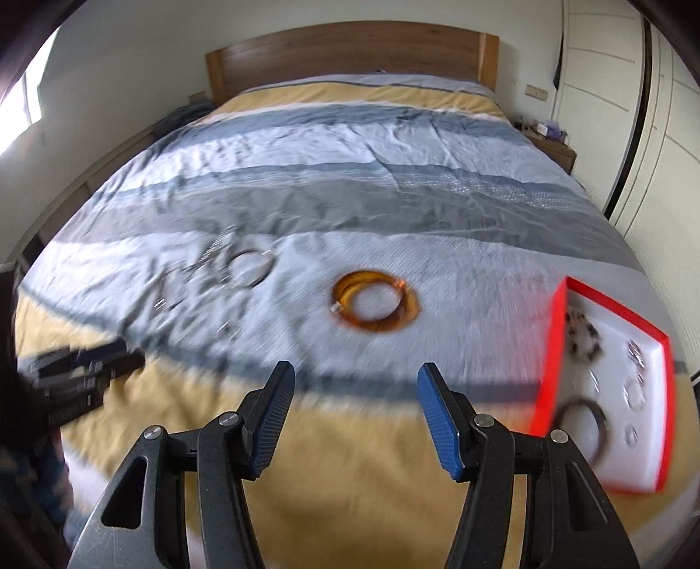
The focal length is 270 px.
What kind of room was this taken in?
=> A bedroom
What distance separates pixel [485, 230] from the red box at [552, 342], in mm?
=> about 180 mm
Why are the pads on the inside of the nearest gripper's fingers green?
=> They're blue, not green.
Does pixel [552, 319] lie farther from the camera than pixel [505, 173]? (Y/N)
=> N
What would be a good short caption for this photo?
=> Robot gripper reaching toward jewellery
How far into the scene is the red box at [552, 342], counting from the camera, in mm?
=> about 208 mm
